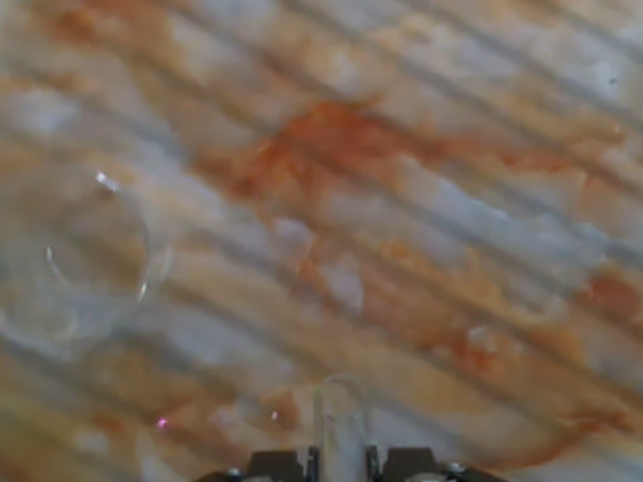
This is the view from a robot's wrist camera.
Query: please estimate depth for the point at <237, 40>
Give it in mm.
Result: 573 millimeters from the camera.
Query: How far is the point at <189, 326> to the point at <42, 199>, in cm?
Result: About 12.2 centimeters apart.
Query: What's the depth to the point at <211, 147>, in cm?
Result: I'd estimate 57.5 centimeters.
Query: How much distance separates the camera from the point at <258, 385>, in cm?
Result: Estimated at 58.0 centimeters.
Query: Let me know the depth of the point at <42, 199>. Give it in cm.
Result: Estimated at 57.5 centimeters.
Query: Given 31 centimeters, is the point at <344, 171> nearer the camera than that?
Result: no
